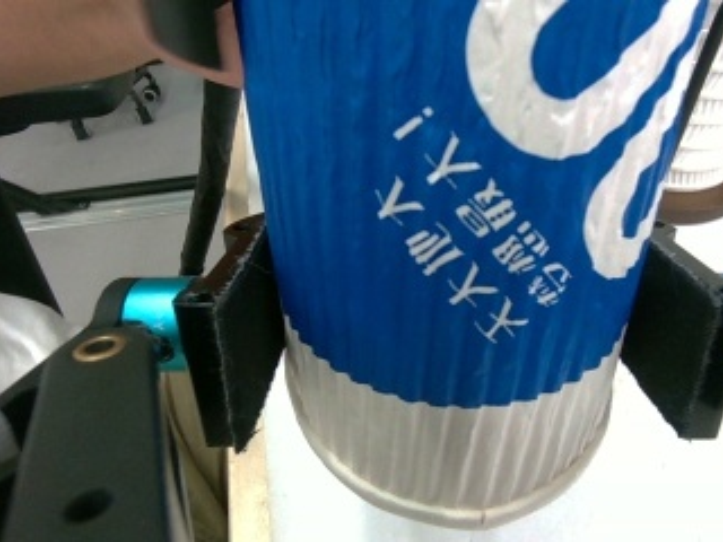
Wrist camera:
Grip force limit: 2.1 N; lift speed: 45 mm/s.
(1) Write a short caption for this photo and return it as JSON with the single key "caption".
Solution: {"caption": "A ribbed blue and white cup with white Chinese lettering between two black gripper pads"}
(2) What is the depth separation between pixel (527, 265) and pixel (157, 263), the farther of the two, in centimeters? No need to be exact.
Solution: 122 cm
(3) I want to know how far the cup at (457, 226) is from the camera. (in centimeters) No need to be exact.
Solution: 6 cm
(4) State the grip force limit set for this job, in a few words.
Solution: 2.1 N
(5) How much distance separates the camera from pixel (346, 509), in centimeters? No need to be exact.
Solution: 17 cm
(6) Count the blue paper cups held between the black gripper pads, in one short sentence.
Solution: There is one blue paper cup between the pads.
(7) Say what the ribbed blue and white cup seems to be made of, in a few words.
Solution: Paper or cardboard
